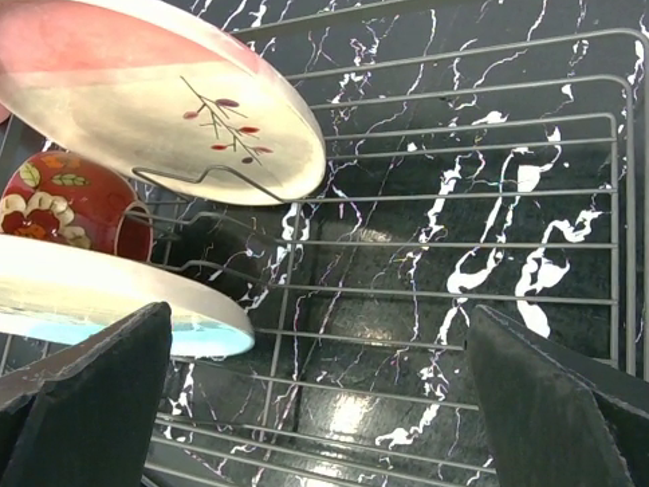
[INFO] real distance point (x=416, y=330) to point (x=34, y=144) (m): 0.45
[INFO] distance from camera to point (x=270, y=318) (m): 0.37
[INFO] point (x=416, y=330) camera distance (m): 0.33
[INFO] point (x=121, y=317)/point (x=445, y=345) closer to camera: point (x=121, y=317)
